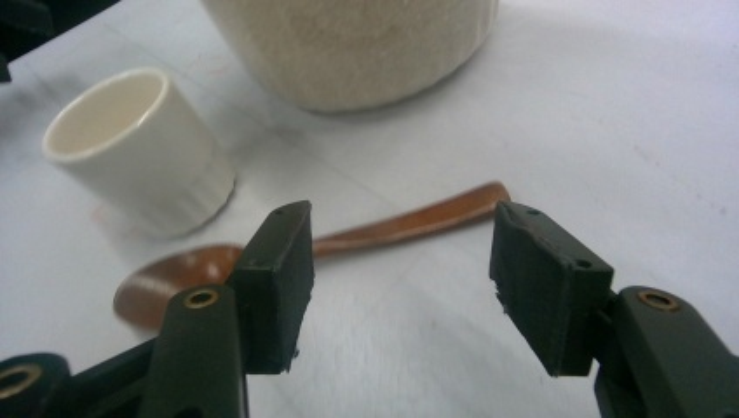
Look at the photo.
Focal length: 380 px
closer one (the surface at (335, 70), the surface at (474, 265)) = the surface at (474, 265)
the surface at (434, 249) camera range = 6.6 in
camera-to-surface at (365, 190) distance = 7.8 in
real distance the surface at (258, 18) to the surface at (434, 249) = 5.2 in
